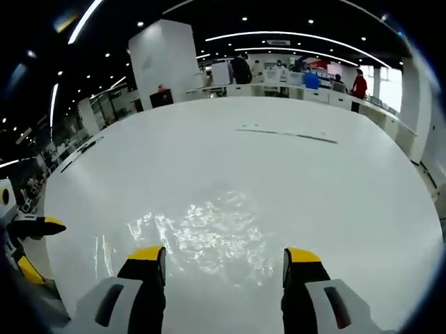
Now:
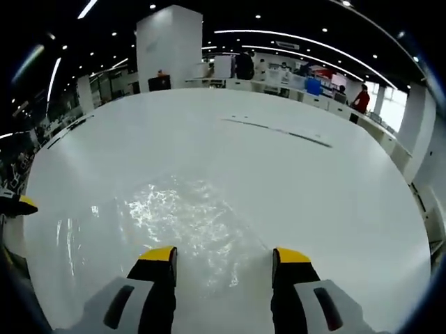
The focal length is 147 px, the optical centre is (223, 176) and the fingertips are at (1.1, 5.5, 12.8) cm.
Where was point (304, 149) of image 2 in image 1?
[313, 149]
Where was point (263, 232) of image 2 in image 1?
[284, 233]
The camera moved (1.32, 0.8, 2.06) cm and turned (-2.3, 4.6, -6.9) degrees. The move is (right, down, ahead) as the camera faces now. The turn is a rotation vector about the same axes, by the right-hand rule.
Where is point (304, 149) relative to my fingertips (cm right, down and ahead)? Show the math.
Match in image 1: (313, 149)
Lens distortion: too large to triangulate
Estimated depth ≈ 28.0 cm
Right of the camera ≈ 17.3 cm
Down from the camera ≈ -5.8 cm
From the fingertips = (right, down, depth) - fingertips = (17.3, -5.8, 28.0) - (1.1, 5.5, 12.8) = (16.2, -11.3, 15.2) cm
Would closing now pinch that exact spot? no
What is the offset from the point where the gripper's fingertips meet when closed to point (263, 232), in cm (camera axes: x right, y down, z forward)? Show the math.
Match in image 1: (284, 233)
Lens distortion: too large to triangulate
Estimated depth ≈ 14.3 cm
Right of the camera ≈ 4.1 cm
Down from the camera ≈ 5.9 cm
From the fingertips = (right, down, depth) - fingertips = (4.1, 5.9, 14.3) - (1.1, 5.5, 12.8) = (3.0, 0.4, 1.5) cm
Would closing now pinch that exact spot? no
